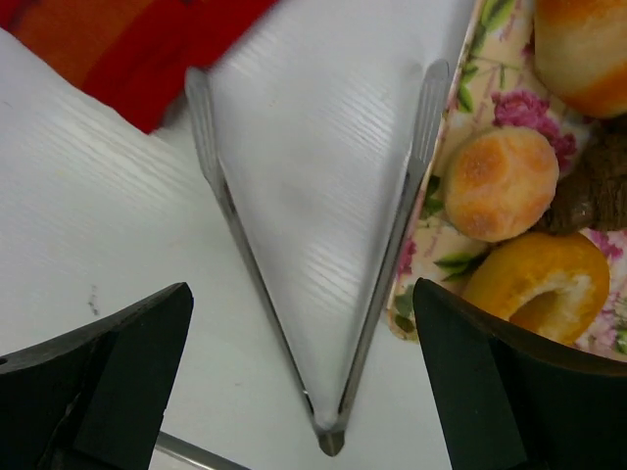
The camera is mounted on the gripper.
After mirroring the image left-to-right, which would appear higher, the thin metal utensil at (x=436, y=77) or the round golden-yellow bread at (x=543, y=283)?
Answer:
the thin metal utensil
Which direction, left or right as seen in the image, should the round golden-yellow bread at (x=543, y=283) be nudged to get it farther from the thin metal utensil at (x=436, y=77)?
Answer:
right
With y pointing up, when moving the mouse from the round golden-yellow bread at (x=543, y=283) to the thin metal utensil at (x=436, y=77), is the vertical offset positive or negative?
Answer:
positive
Looking from the camera, on which side of the thin metal utensil at (x=436, y=77) would you fail to find the round golden-yellow bread at (x=543, y=283), left or right?
Answer:
left
